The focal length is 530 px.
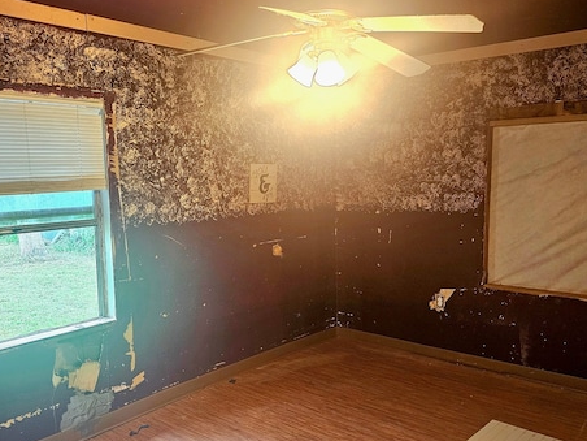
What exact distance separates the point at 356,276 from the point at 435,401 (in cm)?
146

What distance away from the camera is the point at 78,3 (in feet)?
8.89

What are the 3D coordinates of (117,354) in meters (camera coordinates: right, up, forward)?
(-1.07, -0.82, 3.15)

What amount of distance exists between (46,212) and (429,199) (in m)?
2.82

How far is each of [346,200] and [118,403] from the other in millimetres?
2553

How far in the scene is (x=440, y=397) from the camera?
360cm

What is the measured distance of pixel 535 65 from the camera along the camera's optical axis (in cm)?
376

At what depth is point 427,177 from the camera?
427 centimetres

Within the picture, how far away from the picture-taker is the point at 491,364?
408 centimetres

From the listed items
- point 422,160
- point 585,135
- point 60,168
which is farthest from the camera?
point 422,160

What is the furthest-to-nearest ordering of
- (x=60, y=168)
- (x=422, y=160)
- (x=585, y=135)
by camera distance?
(x=422, y=160) > (x=585, y=135) > (x=60, y=168)

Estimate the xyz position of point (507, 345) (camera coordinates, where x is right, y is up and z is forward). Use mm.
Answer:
(1576, -926, 4021)

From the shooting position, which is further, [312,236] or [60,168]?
[312,236]

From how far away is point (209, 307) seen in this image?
377cm

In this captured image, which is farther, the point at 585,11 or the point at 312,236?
the point at 312,236

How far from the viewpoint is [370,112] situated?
179 inches

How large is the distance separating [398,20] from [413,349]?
2992mm

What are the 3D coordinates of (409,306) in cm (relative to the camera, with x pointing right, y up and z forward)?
(96, -72, 448)

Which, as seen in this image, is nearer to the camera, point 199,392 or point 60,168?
point 60,168

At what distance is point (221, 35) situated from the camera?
3.40 m

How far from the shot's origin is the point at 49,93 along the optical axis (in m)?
2.74

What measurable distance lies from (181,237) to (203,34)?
4.27 ft

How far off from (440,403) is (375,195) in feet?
5.87
